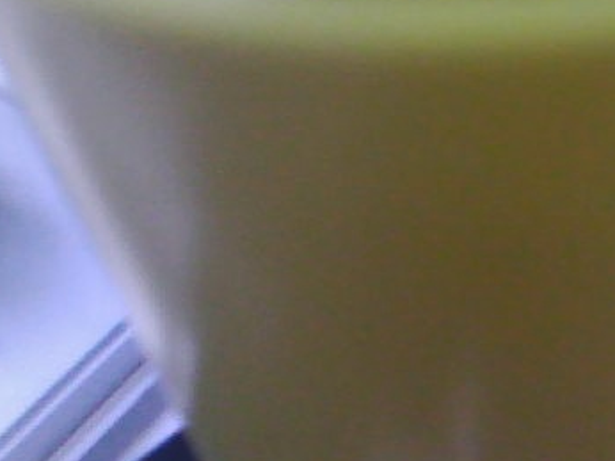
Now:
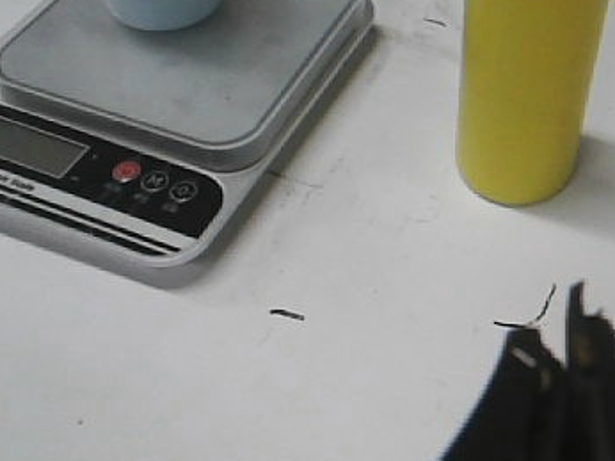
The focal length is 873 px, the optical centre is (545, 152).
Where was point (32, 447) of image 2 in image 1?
out of view
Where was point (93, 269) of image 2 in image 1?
out of view
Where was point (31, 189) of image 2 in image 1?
out of view
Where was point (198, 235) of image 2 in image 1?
out of view
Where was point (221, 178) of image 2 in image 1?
out of view
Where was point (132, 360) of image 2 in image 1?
out of view
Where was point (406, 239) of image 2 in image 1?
out of view
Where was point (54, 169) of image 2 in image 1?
out of view
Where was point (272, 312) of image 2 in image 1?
out of view
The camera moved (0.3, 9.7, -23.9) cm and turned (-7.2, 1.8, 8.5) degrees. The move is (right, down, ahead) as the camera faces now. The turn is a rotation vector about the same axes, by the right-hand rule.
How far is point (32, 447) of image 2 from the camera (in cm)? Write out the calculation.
In image 1: out of view, so can't triangulate
Depth ≈ 34.5 cm
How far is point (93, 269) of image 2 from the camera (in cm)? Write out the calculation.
In image 1: out of view, so can't triangulate
Depth ≈ 39.9 cm
